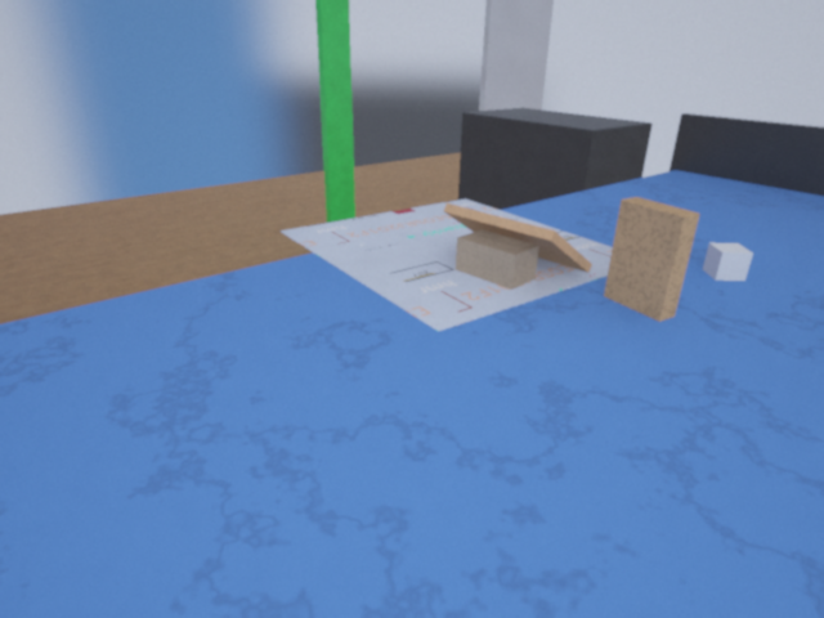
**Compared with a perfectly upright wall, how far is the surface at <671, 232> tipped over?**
Around 0 degrees.

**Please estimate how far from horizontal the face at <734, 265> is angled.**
Around 90 degrees.

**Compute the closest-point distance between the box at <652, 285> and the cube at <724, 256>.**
Around 12.2 cm.

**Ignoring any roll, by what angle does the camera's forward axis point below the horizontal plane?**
Around 26 degrees.

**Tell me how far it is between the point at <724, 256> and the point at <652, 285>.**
Around 14.8 cm.

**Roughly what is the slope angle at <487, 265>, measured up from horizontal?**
Around 90 degrees.

